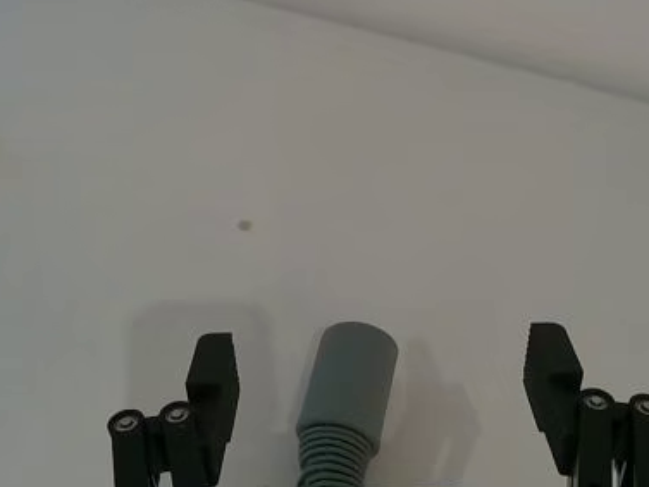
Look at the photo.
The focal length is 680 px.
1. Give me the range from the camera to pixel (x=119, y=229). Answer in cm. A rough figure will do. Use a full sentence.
Looking through the camera, pixel (x=119, y=229) is about 27 centimeters away.
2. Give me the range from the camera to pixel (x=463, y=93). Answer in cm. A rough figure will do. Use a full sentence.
Looking through the camera, pixel (x=463, y=93) is about 34 centimeters away.
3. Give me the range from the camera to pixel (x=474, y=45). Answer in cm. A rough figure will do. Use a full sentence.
Looking through the camera, pixel (x=474, y=45) is about 38 centimeters away.
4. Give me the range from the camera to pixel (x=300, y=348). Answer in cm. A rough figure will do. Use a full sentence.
Looking through the camera, pixel (x=300, y=348) is about 24 centimeters away.
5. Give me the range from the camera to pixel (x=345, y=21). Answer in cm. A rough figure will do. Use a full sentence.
Looking through the camera, pixel (x=345, y=21) is about 40 centimeters away.
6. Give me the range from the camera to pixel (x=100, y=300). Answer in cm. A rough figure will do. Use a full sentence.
Looking through the camera, pixel (x=100, y=300) is about 25 centimeters away.
